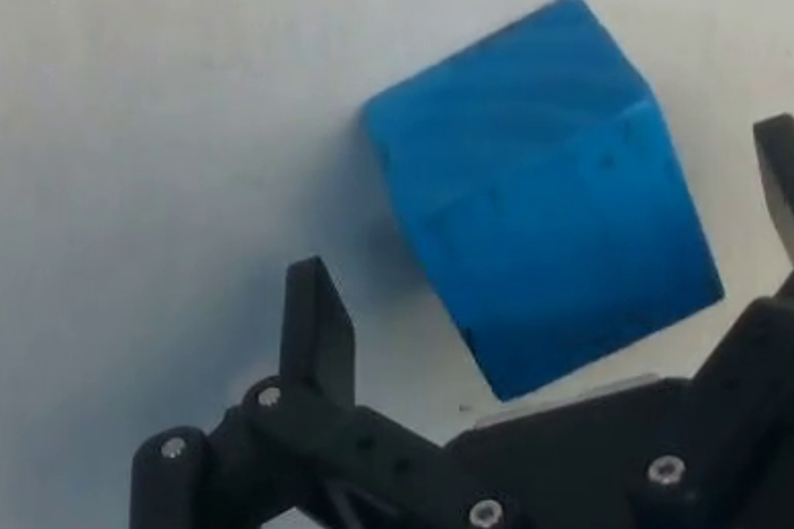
Q: How far should the jaws open to grab the large blue block, in millimeters? No need to be exact. Just the number.
A: 50
